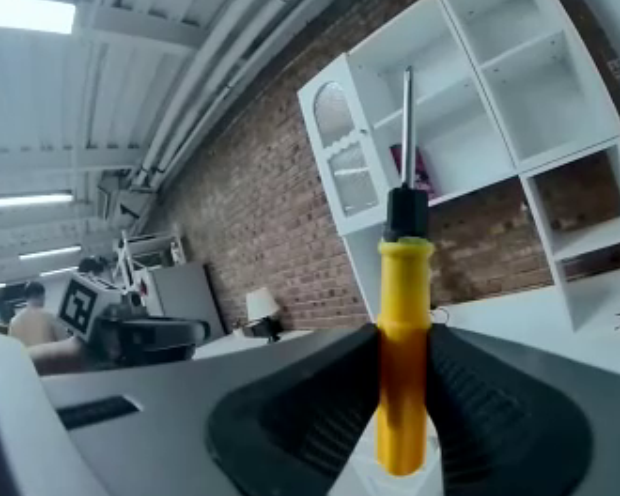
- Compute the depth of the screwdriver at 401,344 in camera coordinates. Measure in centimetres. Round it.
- 10cm
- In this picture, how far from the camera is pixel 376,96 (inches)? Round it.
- 39in
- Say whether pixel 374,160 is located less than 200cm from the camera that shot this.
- yes
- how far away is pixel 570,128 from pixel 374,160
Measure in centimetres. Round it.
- 69cm
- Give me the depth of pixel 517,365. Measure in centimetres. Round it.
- 6cm
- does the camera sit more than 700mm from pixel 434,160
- yes
